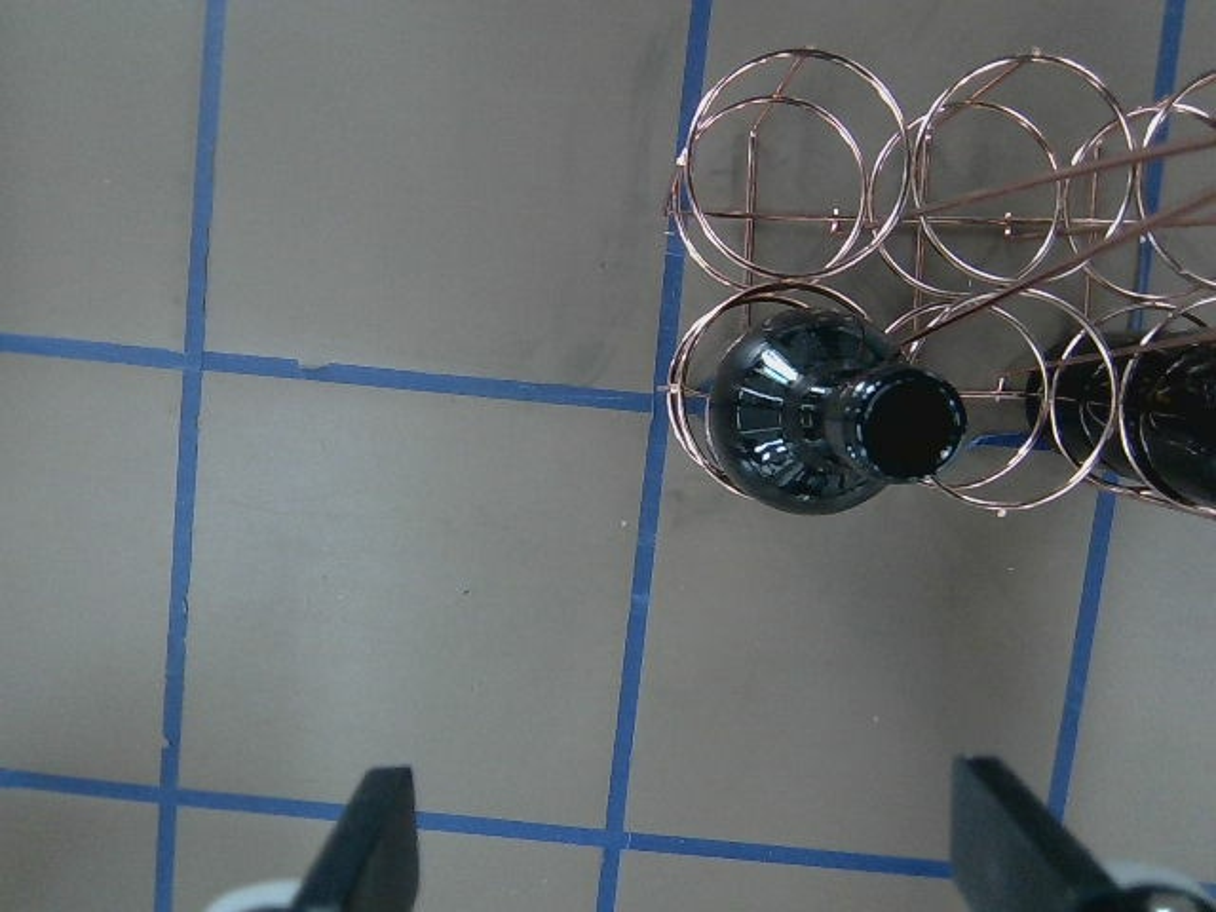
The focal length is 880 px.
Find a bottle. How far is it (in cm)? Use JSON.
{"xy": [821, 418], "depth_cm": 24.8}
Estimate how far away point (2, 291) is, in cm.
45.3
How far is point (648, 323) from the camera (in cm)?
45.3
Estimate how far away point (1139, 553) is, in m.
0.463
